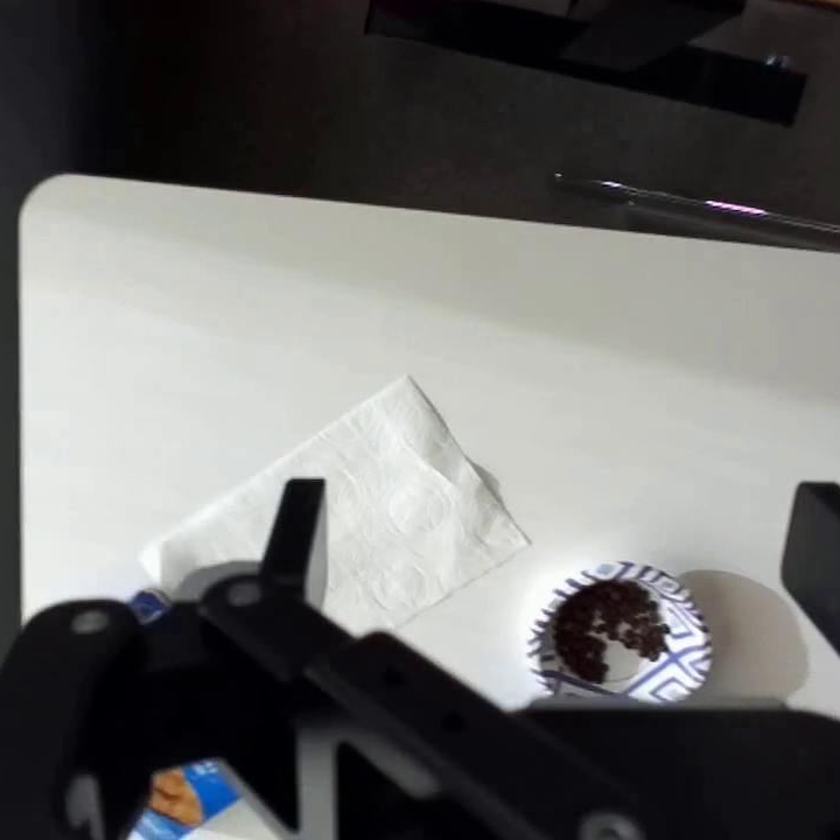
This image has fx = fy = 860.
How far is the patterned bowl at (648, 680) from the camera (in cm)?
71.1
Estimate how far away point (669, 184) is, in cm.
129.9
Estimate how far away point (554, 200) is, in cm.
131.6
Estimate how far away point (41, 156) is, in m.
0.913
